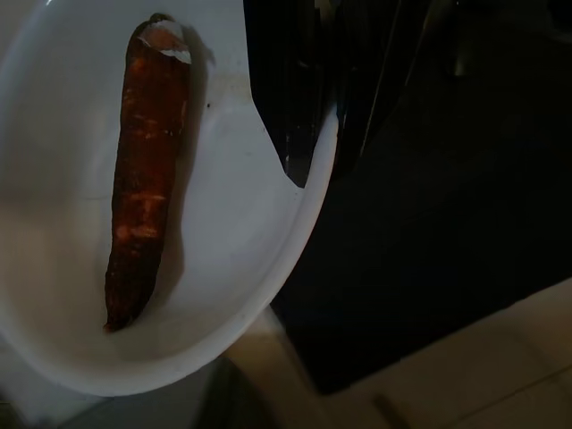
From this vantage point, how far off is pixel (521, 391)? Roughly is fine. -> Depth: 0.83 m.
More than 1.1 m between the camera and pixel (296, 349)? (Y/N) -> N
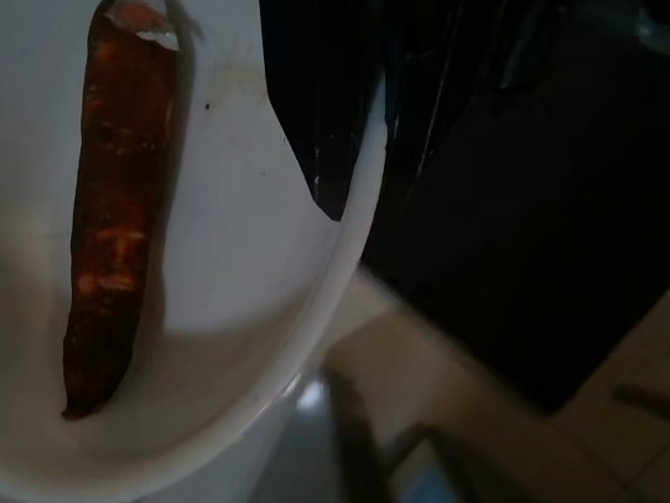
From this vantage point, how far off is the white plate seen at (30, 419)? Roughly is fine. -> Depth: 0.13 m.
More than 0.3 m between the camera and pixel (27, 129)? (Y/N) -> N
